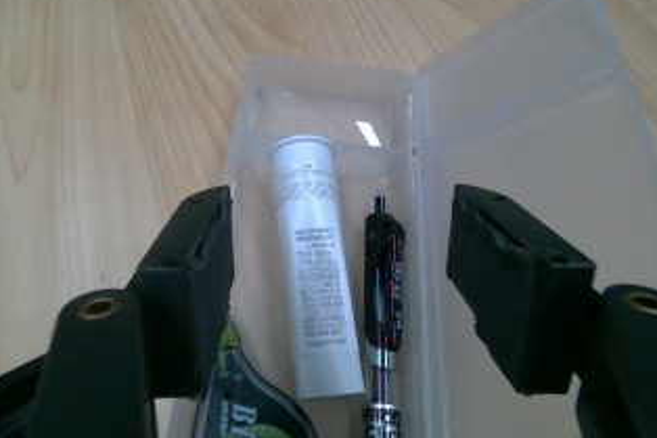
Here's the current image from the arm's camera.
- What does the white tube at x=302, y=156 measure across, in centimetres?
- 1.9 cm wide.
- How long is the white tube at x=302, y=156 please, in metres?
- Somewhere around 0.085 m.
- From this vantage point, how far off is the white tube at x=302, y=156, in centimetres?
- 16.4 cm.
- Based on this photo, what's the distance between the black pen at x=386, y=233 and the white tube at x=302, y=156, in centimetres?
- That's roughly 4.3 cm.
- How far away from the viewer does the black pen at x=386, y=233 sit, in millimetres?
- Looks like 170 mm.
